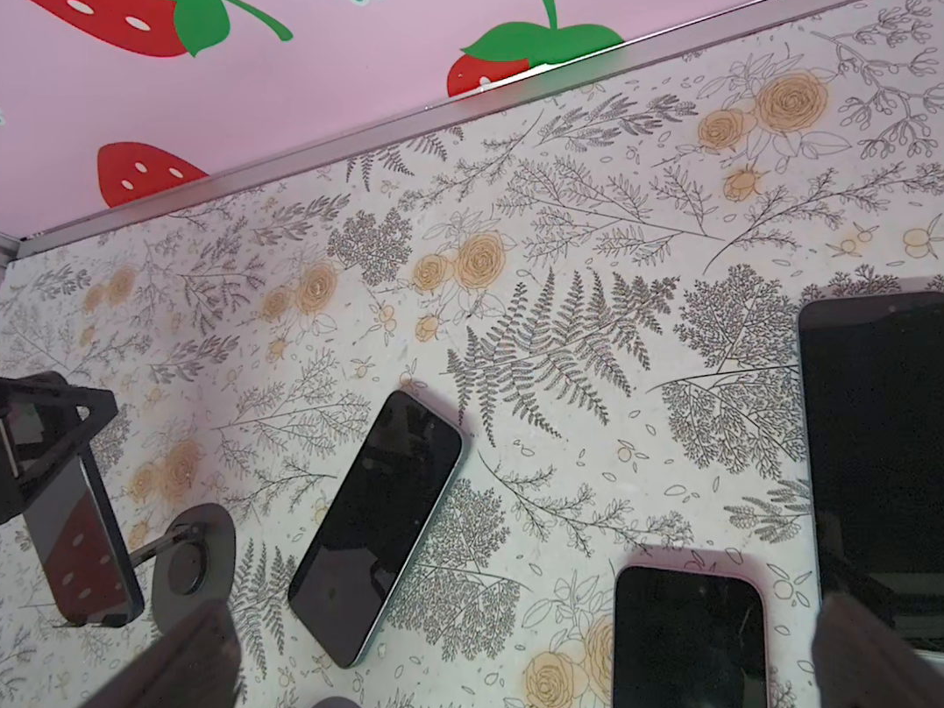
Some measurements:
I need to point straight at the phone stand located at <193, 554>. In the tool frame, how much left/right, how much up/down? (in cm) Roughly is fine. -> Left 24 cm, down 26 cm.
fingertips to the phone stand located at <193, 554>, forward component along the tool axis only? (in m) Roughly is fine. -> 0.24 m.
